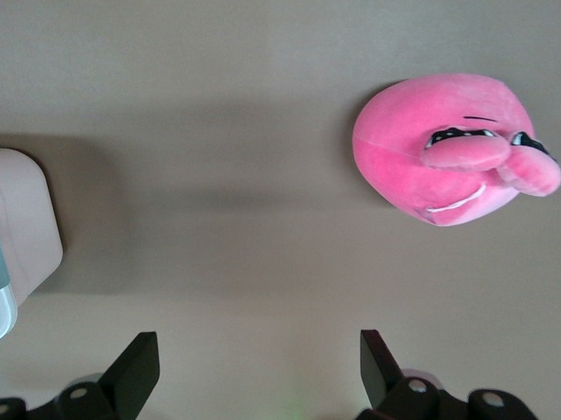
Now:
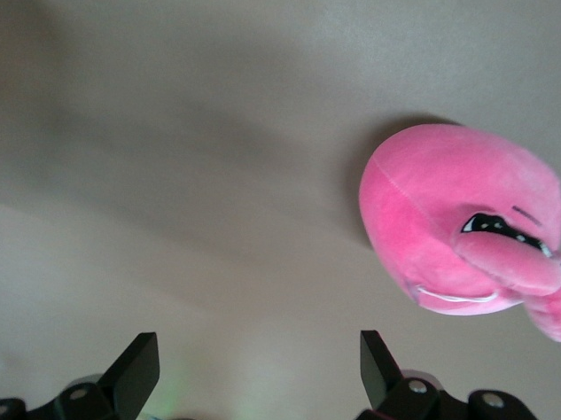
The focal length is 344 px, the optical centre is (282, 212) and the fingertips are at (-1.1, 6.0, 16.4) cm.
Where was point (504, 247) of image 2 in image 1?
[452, 144]
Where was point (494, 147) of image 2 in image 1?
[432, 83]
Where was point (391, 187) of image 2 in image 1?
[371, 147]
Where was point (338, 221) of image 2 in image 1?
[357, 195]
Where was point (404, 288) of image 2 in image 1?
[419, 216]
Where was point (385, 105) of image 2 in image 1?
[348, 93]
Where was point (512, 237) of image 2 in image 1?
[460, 136]
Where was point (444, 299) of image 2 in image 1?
[450, 208]
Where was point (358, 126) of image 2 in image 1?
[335, 117]
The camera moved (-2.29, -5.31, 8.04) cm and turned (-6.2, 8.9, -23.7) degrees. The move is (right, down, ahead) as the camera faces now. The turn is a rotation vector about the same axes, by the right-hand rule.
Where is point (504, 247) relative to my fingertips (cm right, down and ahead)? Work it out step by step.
In image 1: (452, 144)
Lens distortion: small
Corrected for the turn = (452, 144) rotated by (6.2, -8.9, 23.7) degrees = (412, 172)
Parallax in x = 412 - 504 = -92 px
Pixels from centre = 412 - 282 = 130 px
Depth = (focal length * move right - pixels from centre * move ahead) / parallax = (344 * (-2.29) - 130 * 8.04) / (-92) = (-787.76 - 1045.2) / (-92) = -1832.96 / (-92) = 19.9 cm
Right of the camera: about 13.0 cm
Down from the camera: about 2.1 cm
From the fingertips = (right, down, depth) - fingertips = (13.0, 2.1, 19.9) - (-1.1, 6.0, 16.4) = (14.1, -3.9, 3.5) cm
Would the fingertips close on that exact spot? no
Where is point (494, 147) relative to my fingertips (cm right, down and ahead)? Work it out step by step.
In image 1: (432, 83)
Lens distortion: small
Corrected for the turn = (432, 83) rotated by (6.2, -8.9, 23.7) degrees = (422, 110)
Parallax in x = 422 - 494 = -72 px
Pixels from centre = 422 - 282 = 140 px
Depth = (focal length * move right - pixels from centre * move ahead) / parallax = (344 * (-2.29) - 140 * 8.04) / (-72) = (-787.76 - 1125.6) / (-72) = -1913.36 / (-72) = 26.6 cm
Right of the camera: about 16.5 cm
Down from the camera: about -5.1 cm
From the fingertips = (right, down, depth) - fingertips = (16.5, -5.1, 26.6) - (-1.1, 6.0, 16.4) = (17.6, -11.1, 10.2) cm
Would the fingertips close on that exact spot? no
